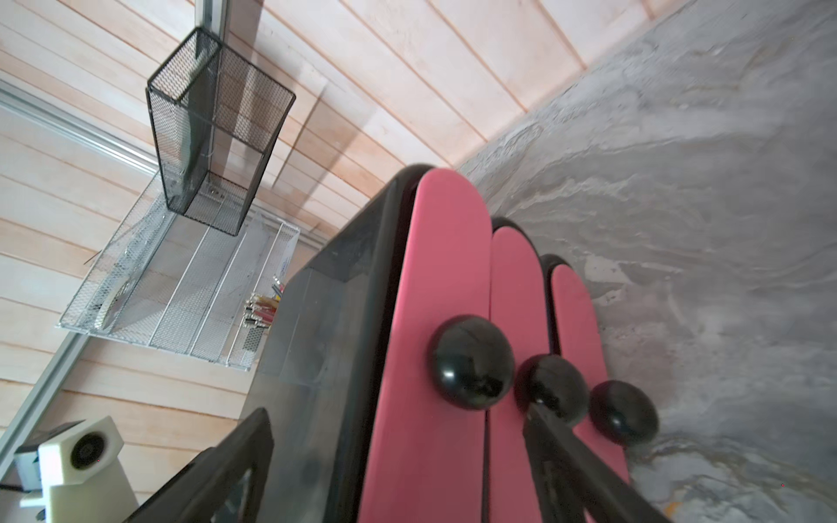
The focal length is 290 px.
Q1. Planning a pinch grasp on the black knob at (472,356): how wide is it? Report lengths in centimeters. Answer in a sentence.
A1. For the black knob at (472,356), the width is 3 cm.

